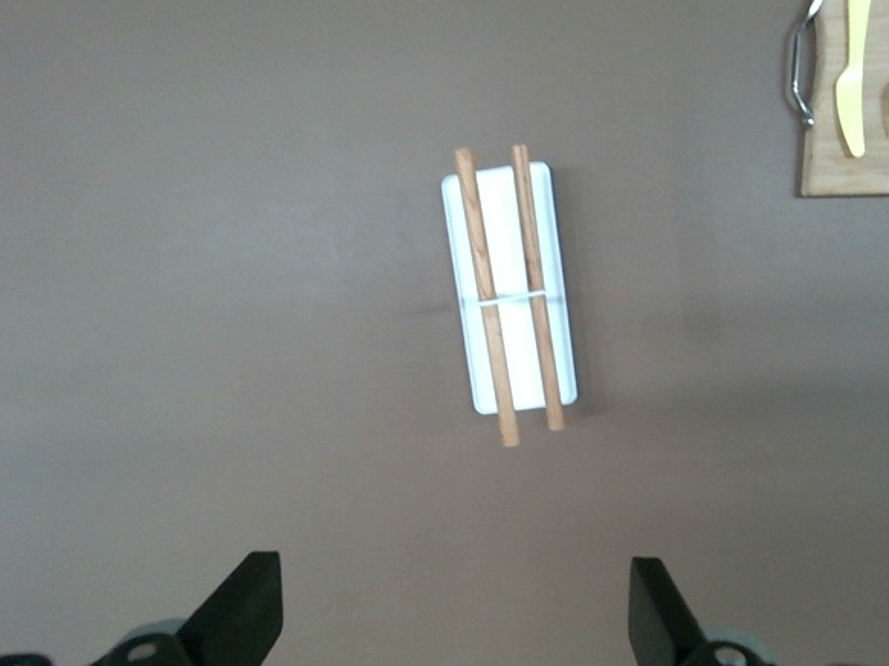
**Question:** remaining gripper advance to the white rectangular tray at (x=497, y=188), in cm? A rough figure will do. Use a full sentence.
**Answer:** The forward offset of the white rectangular tray at (x=497, y=188) from the gripper's fingertips along the tool axis is 40 cm.

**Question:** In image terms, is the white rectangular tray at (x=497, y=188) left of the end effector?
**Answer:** no

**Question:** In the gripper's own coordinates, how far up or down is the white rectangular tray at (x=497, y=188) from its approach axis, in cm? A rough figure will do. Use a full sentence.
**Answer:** For the arm to point straight at the white rectangular tray at (x=497, y=188), its up/down shift in the tool frame is 19 cm up.

